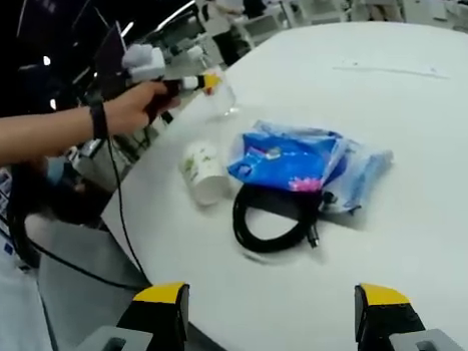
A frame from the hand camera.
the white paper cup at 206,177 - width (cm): 6
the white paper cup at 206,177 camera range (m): 0.28
